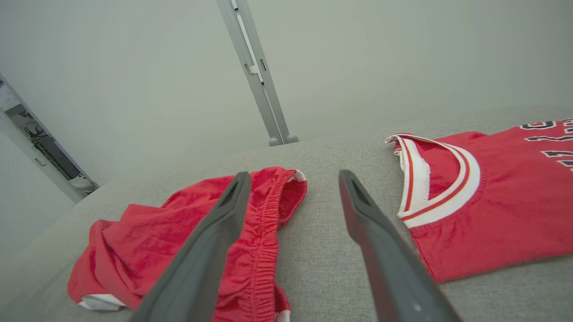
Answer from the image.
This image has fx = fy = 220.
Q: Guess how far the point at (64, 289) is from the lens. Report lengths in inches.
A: roughly 11.1 in
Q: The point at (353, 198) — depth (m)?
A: roughly 0.092 m
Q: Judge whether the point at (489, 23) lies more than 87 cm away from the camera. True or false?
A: false
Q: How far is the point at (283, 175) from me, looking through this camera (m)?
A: roughly 0.261 m
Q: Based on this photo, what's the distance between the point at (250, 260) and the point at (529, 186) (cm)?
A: roughly 24.3 cm
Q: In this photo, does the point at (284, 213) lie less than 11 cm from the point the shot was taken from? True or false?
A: false
